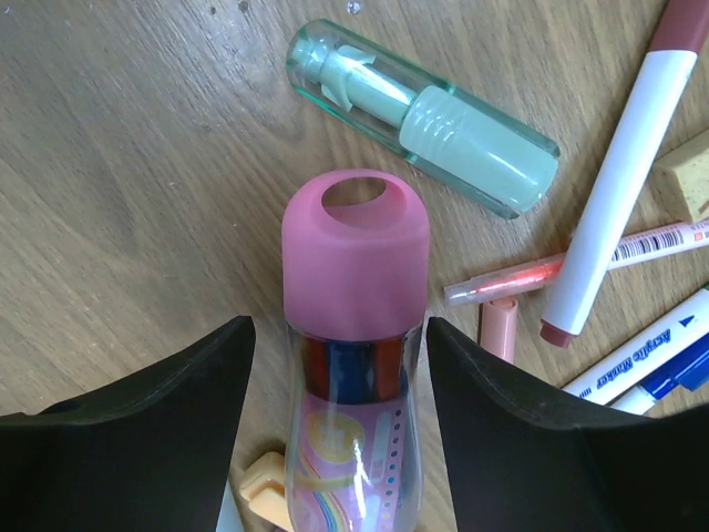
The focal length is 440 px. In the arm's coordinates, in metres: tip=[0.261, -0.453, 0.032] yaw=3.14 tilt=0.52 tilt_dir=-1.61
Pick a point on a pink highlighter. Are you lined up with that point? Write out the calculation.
Pink highlighter: pixel (356, 259)
Spot straight below the gripper: (338, 325)
Gap right in the image ≈ 0.006 m
Gap up in the image ≈ 0.034 m
Image right, in the arm's axes = (cos(yaw), sin(yaw)) = (cos(3.14), sin(3.14)) = (-1.000, 0.002)
Image up, in the arm's axes = (-sin(yaw), cos(yaw)) = (-0.002, -1.000)
Move = gap right × image right + gap up × image up = 0.006 × (-1.000, 0.002) + 0.034 × (-0.002, -1.000) = (-0.006, -0.034) m
Target = tip + move = (0.261, -0.453) + (-0.006, -0.034) = (0.255, -0.487) m
Length of the move = √((-0.006)² + (-0.034)²) = 0.035 m
Lined up (within 0.02 m)? 0.035 ≥ 0.02, so no
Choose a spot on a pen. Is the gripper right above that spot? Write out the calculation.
Pen: pixel (680, 33)
Spot straight below the gripper: (338, 325)
Gap right in the image ≈ 0.097 m
Gap up in the image ≈ 0.089 m
Image right, in the arm's axes = (cos(yaw), sin(yaw)) = (cos(3.14), sin(3.14)) = (-1.000, 0.002)
Image up, in the arm's axes = (-sin(yaw), cos(yaw)) = (-0.002, -1.000)
Move = gap right × image right + gap up × image up = 0.097 × (-1.000, 0.002) + 0.089 × (-0.002, -1.000) = (-0.097, -0.089) m
Target = tip + move = (0.261, -0.453) + (-0.097, -0.089) = (0.164, -0.542) m
Length of the move = √((-0.097)² + (-0.089)²) = 0.132 m
Lined up (within 0.02 m)? 0.132 ≥ 0.02, so no
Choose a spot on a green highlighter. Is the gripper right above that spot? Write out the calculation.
Green highlighter: pixel (459, 139)
Spot straight below the gripper: (338, 325)
Gap right in the image ≈ 0.036 m
Gap up in the image ≈ 0.061 m
Image right, in the arm's axes = (cos(yaw), sin(yaw)) = (cos(3.14), sin(3.14)) = (-1.000, 0.002)
Image up, in the arm's axes = (-sin(yaw), cos(yaw)) = (-0.002, -1.000)
Move = gap right × image right + gap up × image up = 0.036 × (-1.000, 0.002) + 0.061 × (-0.002, -1.000) = (-0.036, -0.061) m
Target = tip + move = (0.261, -0.453) + (-0.036, -0.061) = (0.225, -0.514) m
Length of the move = √((-0.036)² + (-0.061)²) = 0.071 m
Lined up (within 0.02 m)? 0.071 ≥ 0.02, so no
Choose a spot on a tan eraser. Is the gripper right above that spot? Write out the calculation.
Tan eraser: pixel (680, 174)
Spot straight below the gripper: (338, 325)
Gap right in the image ≈ 0.107 m
Gap up in the image ≈ 0.050 m
Image right, in the arm's axes = (cos(yaw), sin(yaw)) = (cos(3.14), sin(3.14)) = (-1.000, 0.002)
Image up, in the arm's axes = (-sin(yaw), cos(yaw)) = (-0.002, -1.000)
Move = gap right × image right + gap up × image up = 0.107 × (-1.000, 0.002) + 0.050 × (-0.002, -1.000) = (-0.107, -0.050) m
Target = tip + move = (0.261, -0.453) + (-0.107, -0.050) = (0.154, -0.503) m
Length of the move = √((-0.107)² + (-0.050)²) = 0.118 m
Lined up (within 0.02 m)? 0.118 ≥ 0.02, so no
